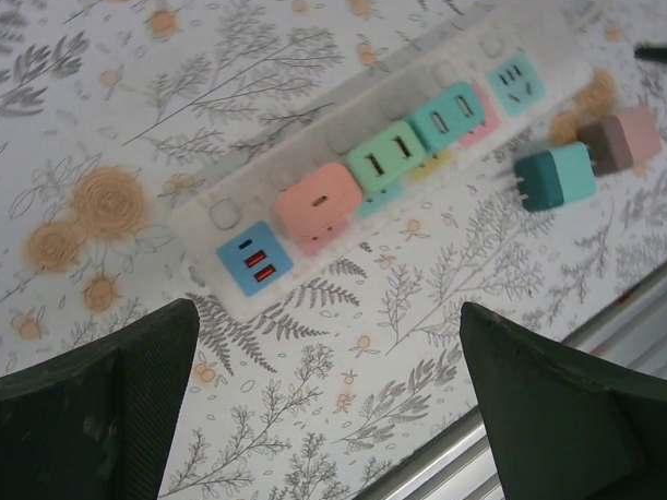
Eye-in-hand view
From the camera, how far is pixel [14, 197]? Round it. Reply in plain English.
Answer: Maybe 25 centimetres.
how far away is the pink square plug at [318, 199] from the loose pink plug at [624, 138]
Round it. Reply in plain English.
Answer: It comes to 25 centimetres.
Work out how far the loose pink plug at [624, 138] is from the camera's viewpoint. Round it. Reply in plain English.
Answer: That's 31 centimetres.
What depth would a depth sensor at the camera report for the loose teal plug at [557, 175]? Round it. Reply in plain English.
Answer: Maybe 30 centimetres.
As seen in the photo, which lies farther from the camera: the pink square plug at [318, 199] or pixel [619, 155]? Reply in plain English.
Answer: That's pixel [619, 155].
